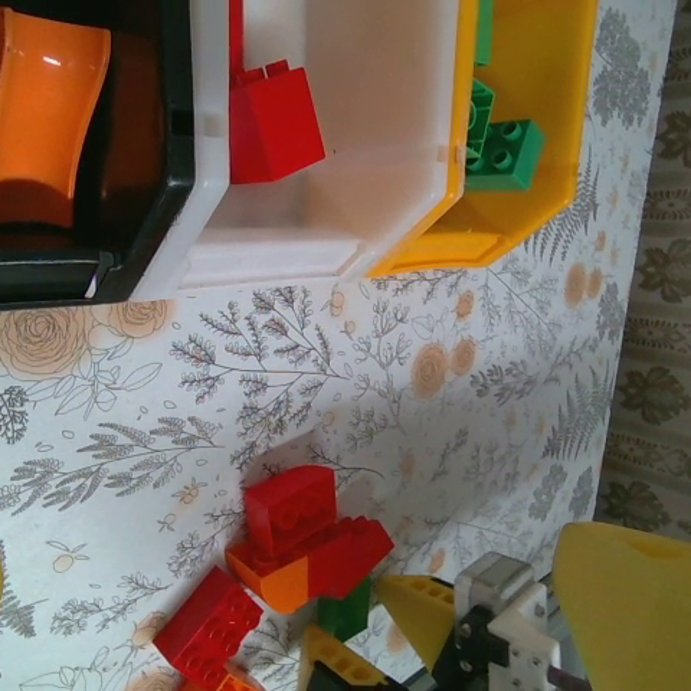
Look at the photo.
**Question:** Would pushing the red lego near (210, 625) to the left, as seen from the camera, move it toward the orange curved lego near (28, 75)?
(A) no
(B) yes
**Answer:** (B)

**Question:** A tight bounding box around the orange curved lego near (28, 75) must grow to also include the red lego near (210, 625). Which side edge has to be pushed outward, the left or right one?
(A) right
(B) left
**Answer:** (A)

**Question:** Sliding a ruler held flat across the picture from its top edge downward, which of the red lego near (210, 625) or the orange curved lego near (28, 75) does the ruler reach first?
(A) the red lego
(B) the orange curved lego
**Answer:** (B)

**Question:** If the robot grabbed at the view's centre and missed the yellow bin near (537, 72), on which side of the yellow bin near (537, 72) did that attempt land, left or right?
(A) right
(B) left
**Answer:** (B)

